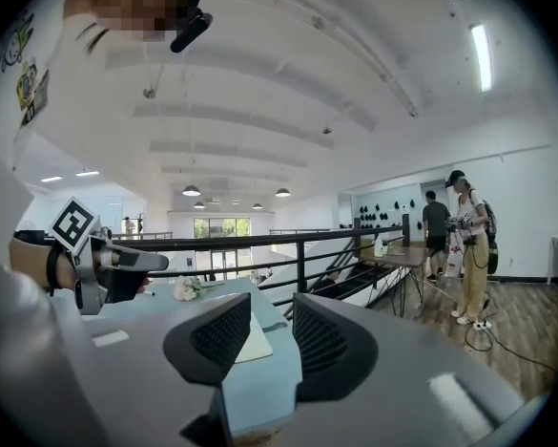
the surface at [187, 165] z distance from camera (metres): 4.179
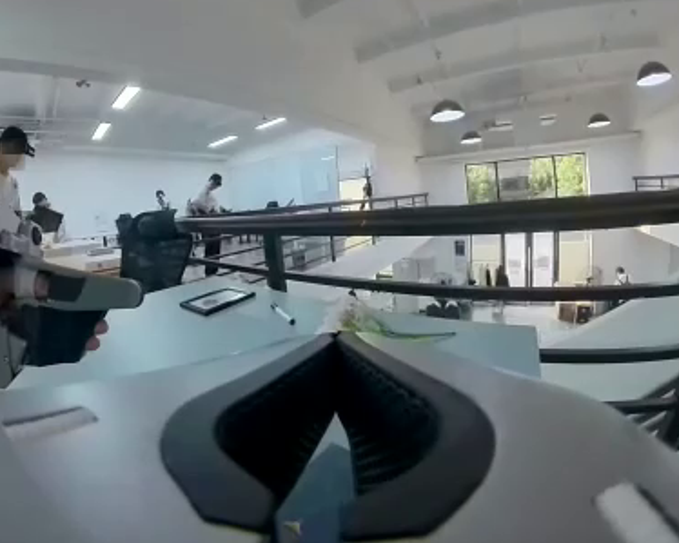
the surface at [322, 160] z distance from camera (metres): 5.152
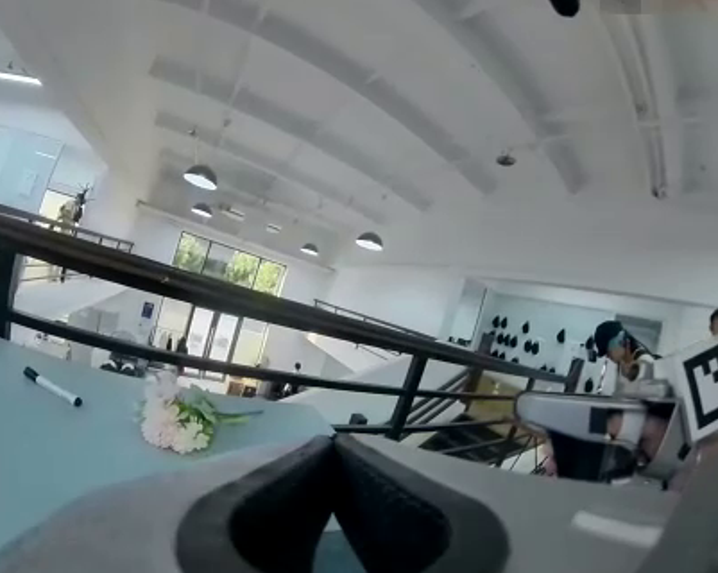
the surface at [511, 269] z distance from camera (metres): 3.983
